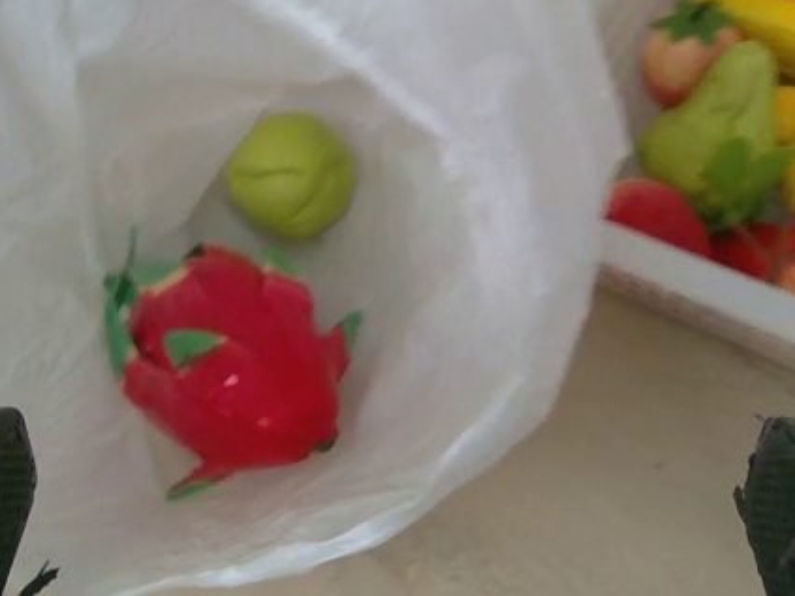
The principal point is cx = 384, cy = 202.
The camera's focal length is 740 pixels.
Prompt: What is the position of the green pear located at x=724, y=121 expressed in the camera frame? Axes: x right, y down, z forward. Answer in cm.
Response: (16.3, -3.9, 35.4)

